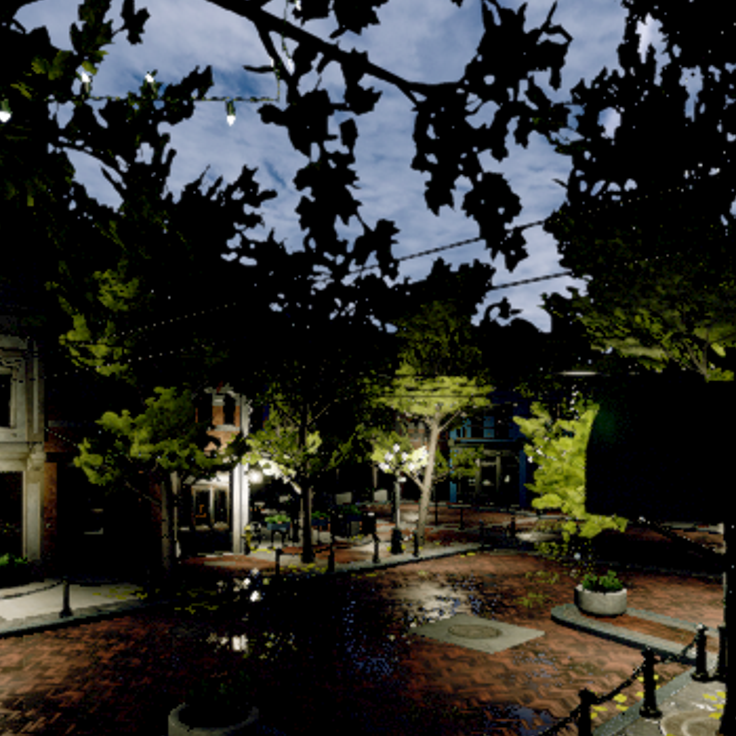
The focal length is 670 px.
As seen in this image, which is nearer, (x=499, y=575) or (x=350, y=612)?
(x=350, y=612)

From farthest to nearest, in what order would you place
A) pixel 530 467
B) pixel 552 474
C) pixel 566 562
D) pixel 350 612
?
1. pixel 530 467
2. pixel 566 562
3. pixel 350 612
4. pixel 552 474

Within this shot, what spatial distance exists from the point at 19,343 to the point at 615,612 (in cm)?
1575

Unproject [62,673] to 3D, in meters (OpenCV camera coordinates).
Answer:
(-5.05, 5.07, 10.15)

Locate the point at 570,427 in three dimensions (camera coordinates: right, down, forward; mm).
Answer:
(2922, 955, 10121)

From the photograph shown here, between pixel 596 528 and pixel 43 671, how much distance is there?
29.5 ft

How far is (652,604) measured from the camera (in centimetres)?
1618

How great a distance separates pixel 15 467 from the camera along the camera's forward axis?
16.6 meters

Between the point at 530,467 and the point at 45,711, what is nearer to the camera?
the point at 45,711

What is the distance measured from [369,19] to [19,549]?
1749cm

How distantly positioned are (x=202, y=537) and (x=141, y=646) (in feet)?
31.7

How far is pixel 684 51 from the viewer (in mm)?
9873

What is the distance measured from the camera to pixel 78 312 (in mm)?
15545

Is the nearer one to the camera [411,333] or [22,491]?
[22,491]

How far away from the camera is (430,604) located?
15.7 metres

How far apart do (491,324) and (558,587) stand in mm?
9552

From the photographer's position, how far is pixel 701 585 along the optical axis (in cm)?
1858

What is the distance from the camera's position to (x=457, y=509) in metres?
40.5

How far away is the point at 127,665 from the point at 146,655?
61 cm

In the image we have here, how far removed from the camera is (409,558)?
21.4 meters

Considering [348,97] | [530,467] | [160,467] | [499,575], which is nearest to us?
[348,97]

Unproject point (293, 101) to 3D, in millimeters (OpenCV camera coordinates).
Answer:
(-342, -1130, 3073)

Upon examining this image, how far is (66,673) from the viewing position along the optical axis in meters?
10.2
